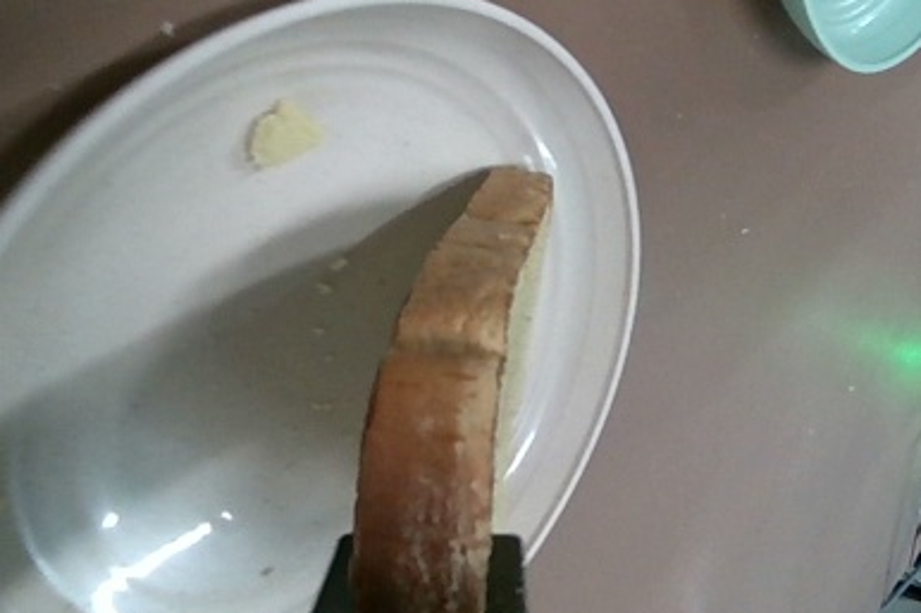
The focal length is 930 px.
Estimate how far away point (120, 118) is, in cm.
16.6
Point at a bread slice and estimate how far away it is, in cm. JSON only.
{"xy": [447, 378], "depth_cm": 13.4}
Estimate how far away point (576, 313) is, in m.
0.289
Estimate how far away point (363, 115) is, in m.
0.219
